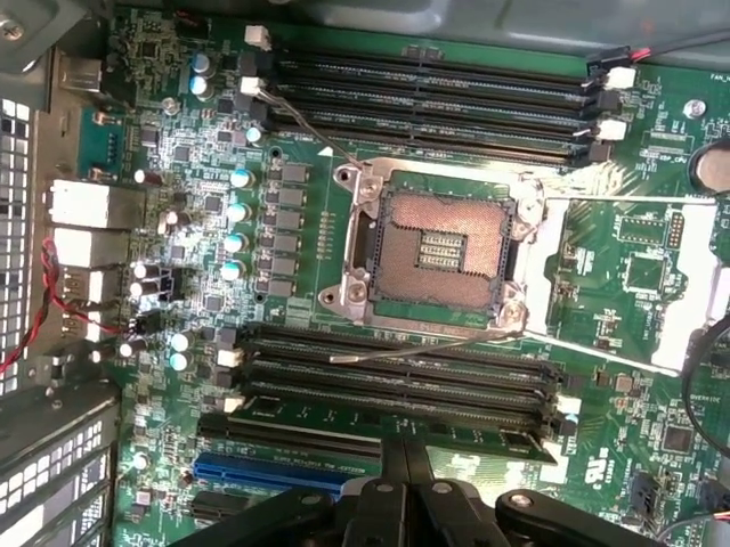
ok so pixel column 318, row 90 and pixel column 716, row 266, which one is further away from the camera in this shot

pixel column 318, row 90

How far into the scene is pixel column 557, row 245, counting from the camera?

0.188 m

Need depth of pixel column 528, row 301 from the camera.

0.197 m

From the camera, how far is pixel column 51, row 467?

0.176 m

